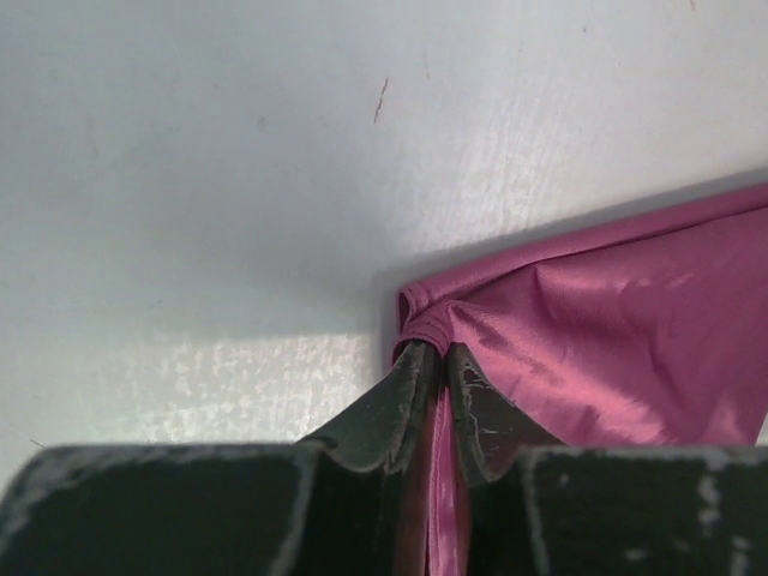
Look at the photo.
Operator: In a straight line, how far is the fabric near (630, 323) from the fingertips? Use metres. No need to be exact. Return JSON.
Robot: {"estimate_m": 0.09}
